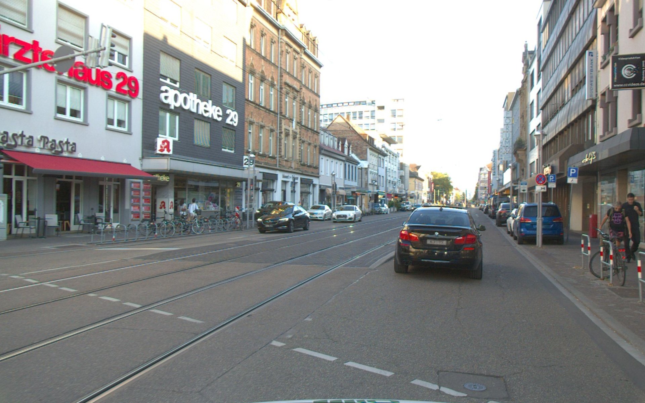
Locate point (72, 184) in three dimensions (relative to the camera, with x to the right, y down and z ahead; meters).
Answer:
(-13.57, -0.71, 28.85)

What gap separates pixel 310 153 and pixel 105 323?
52563 mm

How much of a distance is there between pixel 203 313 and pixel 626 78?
18442 millimetres

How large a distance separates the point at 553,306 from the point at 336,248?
395 inches

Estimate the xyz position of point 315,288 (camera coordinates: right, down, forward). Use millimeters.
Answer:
(-217, 1527, 9665)

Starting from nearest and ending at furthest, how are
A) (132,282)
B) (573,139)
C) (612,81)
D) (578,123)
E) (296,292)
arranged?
1. (296,292)
2. (132,282)
3. (612,81)
4. (578,123)
5. (573,139)

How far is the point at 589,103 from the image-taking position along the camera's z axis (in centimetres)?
2867

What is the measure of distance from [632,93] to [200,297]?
65.7 ft

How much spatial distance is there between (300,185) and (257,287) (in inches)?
1777

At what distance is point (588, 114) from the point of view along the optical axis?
30.4 meters

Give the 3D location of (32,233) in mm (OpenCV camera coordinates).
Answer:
(-11987, 1372, 22010)

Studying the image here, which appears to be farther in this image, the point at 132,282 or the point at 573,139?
the point at 573,139

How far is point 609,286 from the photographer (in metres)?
10.9

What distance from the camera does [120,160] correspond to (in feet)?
89.0

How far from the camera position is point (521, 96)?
6986 cm

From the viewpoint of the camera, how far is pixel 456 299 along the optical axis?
8.91 metres

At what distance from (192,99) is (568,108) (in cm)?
2423

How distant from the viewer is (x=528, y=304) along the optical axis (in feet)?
29.0

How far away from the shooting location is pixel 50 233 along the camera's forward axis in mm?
22694

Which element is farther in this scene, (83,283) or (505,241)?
(505,241)

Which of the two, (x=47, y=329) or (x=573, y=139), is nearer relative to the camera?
(x=47, y=329)

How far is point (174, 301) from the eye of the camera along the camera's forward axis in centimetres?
819

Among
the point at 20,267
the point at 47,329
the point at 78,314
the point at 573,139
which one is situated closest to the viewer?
the point at 47,329
